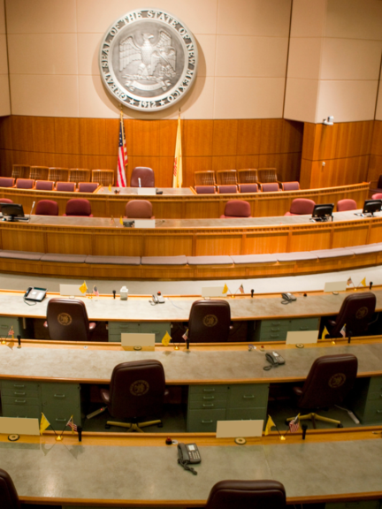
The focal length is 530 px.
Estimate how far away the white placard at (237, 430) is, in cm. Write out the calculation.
Opposite edges: (216, 429), (262, 428)
True size ~ 35.4 cm
Apparent size = sqrt((262 - 216)**2 + (429 - 428)**2) = 46 px
Distance = focal length * true size / apparent size = 530 * 35.4 / 46 = 407.9 cm
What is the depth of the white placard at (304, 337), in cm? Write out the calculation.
Opposite edges: (285, 338), (318, 336)
True size ~ 33.4 cm
Apparent size = sqrt((318 - 285)**2 + (338 - 336)**2) = 33 px
Distance = focal length * true size / apparent size = 530 * 33.4 / 33 = 536.4 cm
